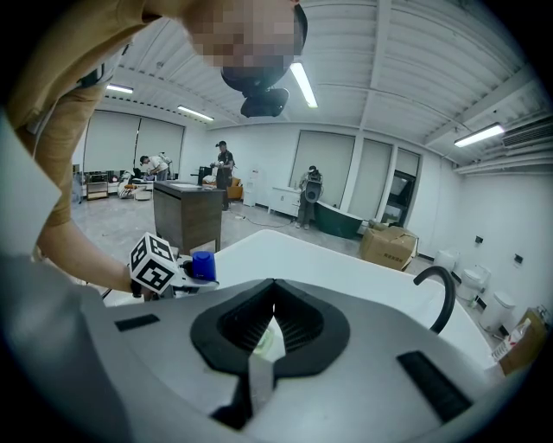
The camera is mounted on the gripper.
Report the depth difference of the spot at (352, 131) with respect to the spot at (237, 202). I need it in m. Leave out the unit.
-1.48

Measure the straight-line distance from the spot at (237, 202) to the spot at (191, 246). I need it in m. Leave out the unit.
3.18

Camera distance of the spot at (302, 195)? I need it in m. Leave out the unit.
2.76

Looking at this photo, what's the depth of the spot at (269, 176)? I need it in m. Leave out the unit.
3.88

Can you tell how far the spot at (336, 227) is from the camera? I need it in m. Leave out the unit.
2.73

